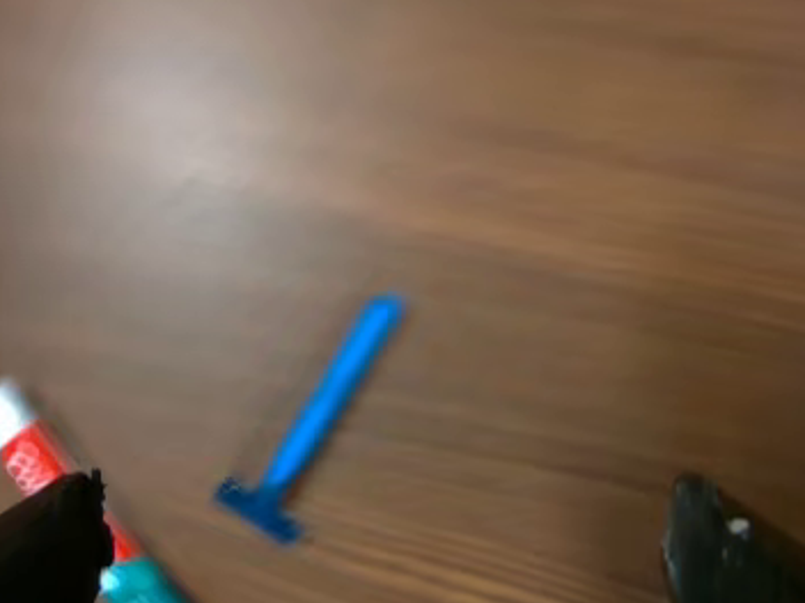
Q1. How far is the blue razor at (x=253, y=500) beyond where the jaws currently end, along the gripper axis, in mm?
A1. About 163 millimeters along the axis.

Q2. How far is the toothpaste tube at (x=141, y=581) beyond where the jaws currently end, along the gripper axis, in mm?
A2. About 149 millimeters along the axis.

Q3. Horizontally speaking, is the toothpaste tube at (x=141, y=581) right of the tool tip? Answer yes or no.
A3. no

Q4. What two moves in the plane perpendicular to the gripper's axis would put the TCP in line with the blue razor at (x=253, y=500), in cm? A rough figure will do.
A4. Shift 6 centimeters to the left and 16 centimeters down.

